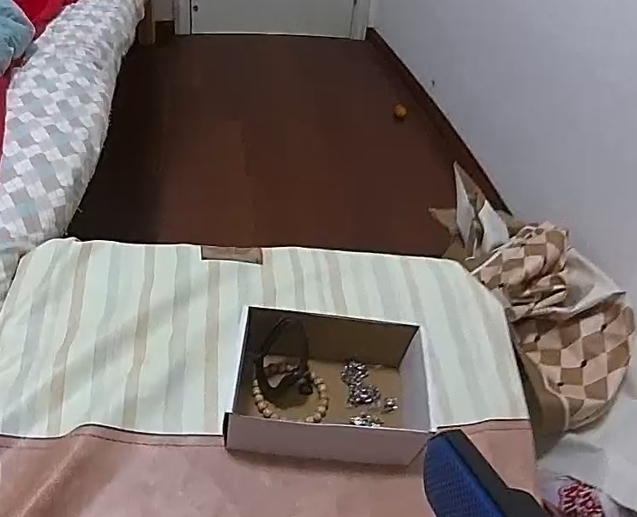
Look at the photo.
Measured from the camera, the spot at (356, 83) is 2122 millimeters away.
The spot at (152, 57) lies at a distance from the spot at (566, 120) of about 1693 millimeters.
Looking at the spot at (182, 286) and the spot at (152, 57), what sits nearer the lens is the spot at (182, 286).
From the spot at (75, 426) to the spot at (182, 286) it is 206 millimeters.
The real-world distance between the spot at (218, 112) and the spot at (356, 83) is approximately 648 millimeters.
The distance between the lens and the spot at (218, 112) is 1794 millimeters.
